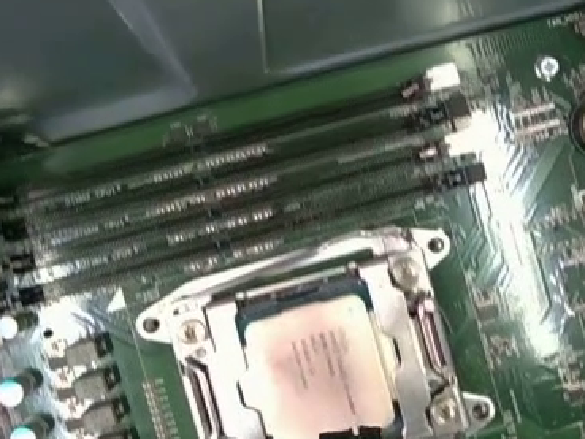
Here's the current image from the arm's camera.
**Question:** What is the depth value of the motherboard at <571, 303>?
(A) 20.4 centimeters (B) 7.7 centimeters (C) 4.7 centimeters (D) 12.5 centimeters
**Answer:** A

**Question:** How far does pixel <451, 398> lie from the point of view of this shot?
(A) 6.9 centimeters (B) 19.7 centimeters (C) 9.8 centimeters (D) 13.9 centimeters
**Answer:** B

**Question:** What is the distance between the camera and the cpu at <314, 371>?
(A) 31.2 centimeters (B) 19.4 centimeters (C) 50.2 centimeters
**Answer:** B

**Question:** pixel <306, 162> or pixel <194, 37> nearer to camera
(A) pixel <306, 162> (B) pixel <194, 37>
**Answer:** B

**Question:** pixel <216, 29> or pixel <400, 387> nearer to camera
(A) pixel <400, 387> (B) pixel <216, 29>
**Answer:** B

**Question:** From the camera, how far is pixel <412, 384>?
(A) 4.5 centimeters (B) 12.0 centimeters (C) 19.6 centimeters (D) 7.4 centimeters
**Answer:** C

**Question:** What's the z-distance of pixel <275, 72> from the camera?
(A) 19.1 centimeters (B) 11.3 centimeters
**Answer:** A

**Question:** I'd like to know the distance between the motherboard at <571, 303> and pixel <306, 162>.
(A) 9.9 centimeters (B) 4.7 centimeters (C) 20.7 centimeters
**Answer:** A

